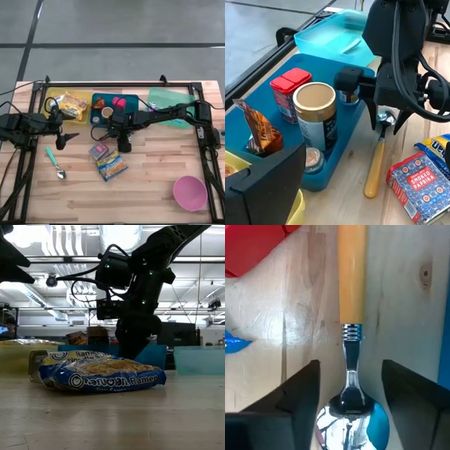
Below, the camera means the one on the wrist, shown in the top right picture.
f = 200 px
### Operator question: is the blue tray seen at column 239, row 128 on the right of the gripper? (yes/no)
no

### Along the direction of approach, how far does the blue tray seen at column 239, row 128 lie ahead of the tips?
215 millimetres.

